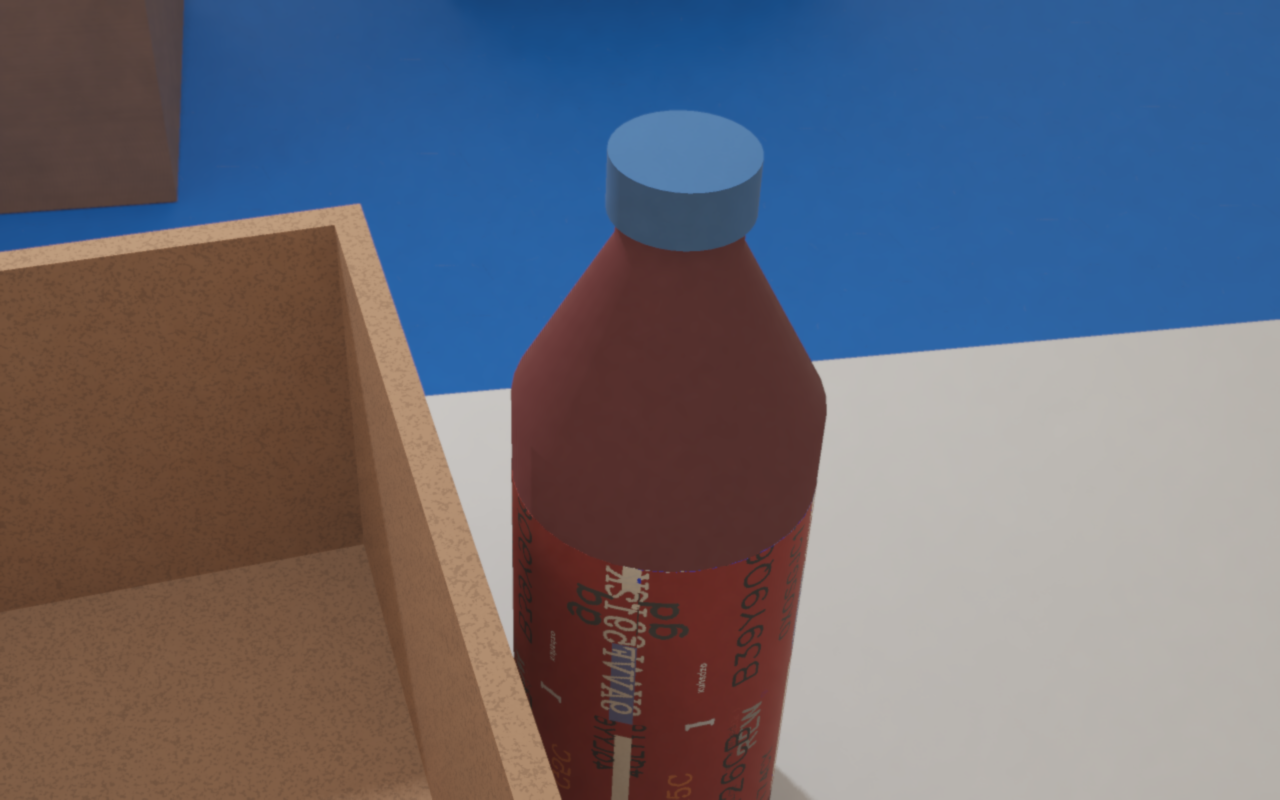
The distance between the lens and the bottle at pixel (664, 485) is 33.2 centimetres.
The distance between the lens and point (805, 330) is 165.7 centimetres.
The distance between the lens and point (777, 589) is 36.5 centimetres.
The distance between the lens and point (43, 3) is 161.3 centimetres.
The distance between the lens and point (1180, 95) is 205.3 centimetres.
The distance between the lens and point (360, 427) is 45.9 centimetres.
Comparing point (227, 492) and point (1200, 121), the more distant object is point (1200, 121).
Point (777, 589) lies at a distance from the bottle at pixel (664, 485) of about 4.8 centimetres.
